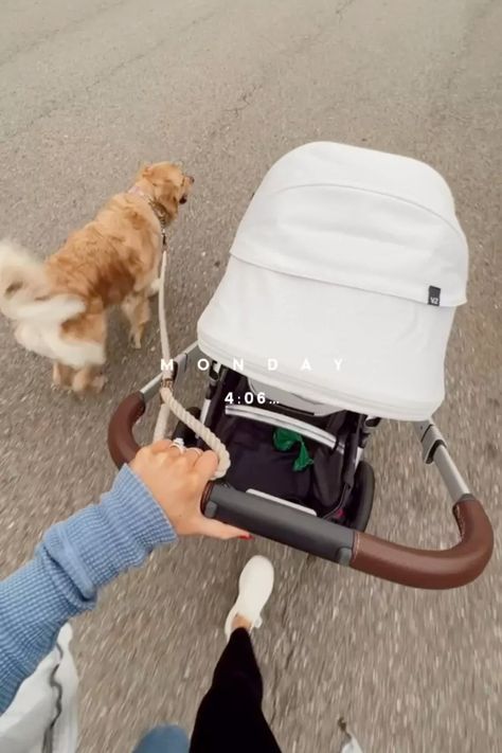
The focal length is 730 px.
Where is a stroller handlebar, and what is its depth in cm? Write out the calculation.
Position in the image: (327, 531)
Edges: (108, 445), (480, 572)
Size in the image = sqrt((480 - 108)^2 + (572 - 445)^2) = 393 px
Actual size: about 57.6 cm
Depth = focal length * actual size / size in the image = 730 * 57.6 / 393 = 107.0 cm
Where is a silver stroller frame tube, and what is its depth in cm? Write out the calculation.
Position in the image: (441, 459)
Edges: (422, 422), (462, 496)
Size in the image = sqrt((462 - 422)^2 + (496 - 422)^2) = 84 px
Actual size: about 16.2 cm
Depth = focal length * actual size / size in the image = 730 * 16.2 / 84 = 140.8 cm
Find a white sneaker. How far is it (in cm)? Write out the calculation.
Position in the image: (252, 593)
Edges: (228, 640), (265, 557)
Size in the image = sqrt((265 - 228)^2 + (640 - 557)^2) = 91 px
Actual size: about 18.3 cm
Depth = focal length * actual size / size in the image = 730 * 18.3 / 91 = 146.8 cm
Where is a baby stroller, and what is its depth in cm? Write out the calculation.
Position in the image: (330, 358)
Edges: (321, 555), (343, 145)
Size in the image = sqrt((343 - 321)^2 + (555 - 145)^2) = 411 px
Actual size: about 70.3 cm
Depth = focal length * actual size / size in the image = 730 * 70.3 / 411 = 124.9 cm
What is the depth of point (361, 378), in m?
1.186
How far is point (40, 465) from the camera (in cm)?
168.3
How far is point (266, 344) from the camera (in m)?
1.219
